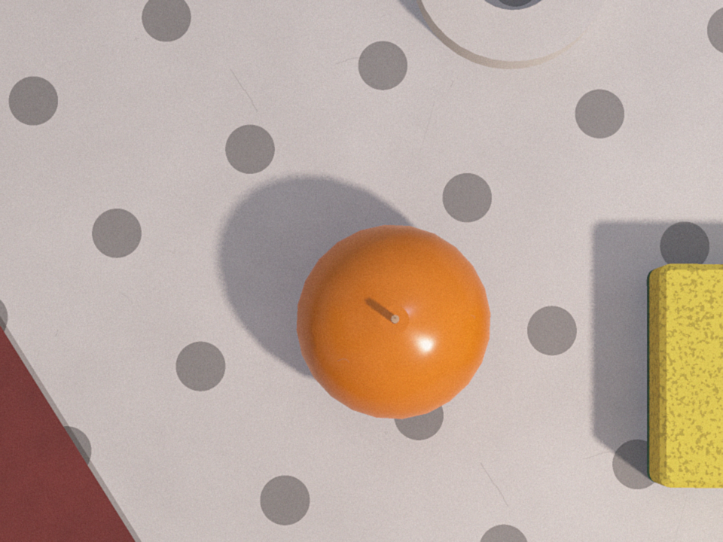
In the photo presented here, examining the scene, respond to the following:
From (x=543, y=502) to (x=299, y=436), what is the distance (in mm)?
86

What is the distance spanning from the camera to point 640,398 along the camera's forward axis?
0.73 m

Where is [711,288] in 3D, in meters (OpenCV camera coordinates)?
(0.113, 0.006, 0.700)

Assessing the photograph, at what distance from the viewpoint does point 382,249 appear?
26.95 inches

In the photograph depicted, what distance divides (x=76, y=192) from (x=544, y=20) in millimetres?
169

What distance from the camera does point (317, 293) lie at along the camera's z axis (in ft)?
2.25

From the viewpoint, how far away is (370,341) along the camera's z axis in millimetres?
676

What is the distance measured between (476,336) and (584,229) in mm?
71

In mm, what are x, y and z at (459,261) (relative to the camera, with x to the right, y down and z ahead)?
(31, -3, 692)

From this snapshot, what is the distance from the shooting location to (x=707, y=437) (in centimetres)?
69.8

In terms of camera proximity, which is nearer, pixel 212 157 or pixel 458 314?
pixel 458 314

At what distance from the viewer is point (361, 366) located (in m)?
0.68

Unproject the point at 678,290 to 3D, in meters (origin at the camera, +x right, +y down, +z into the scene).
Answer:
(0.103, 0.006, 0.700)

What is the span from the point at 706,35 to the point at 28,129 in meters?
0.23

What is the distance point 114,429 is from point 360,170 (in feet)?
0.40

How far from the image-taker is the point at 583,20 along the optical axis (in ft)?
2.36

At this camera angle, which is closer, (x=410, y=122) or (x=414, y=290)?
(x=414, y=290)

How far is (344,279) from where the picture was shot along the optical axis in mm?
682

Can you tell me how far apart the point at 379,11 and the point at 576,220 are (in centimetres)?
9.8

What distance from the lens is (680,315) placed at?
0.70m
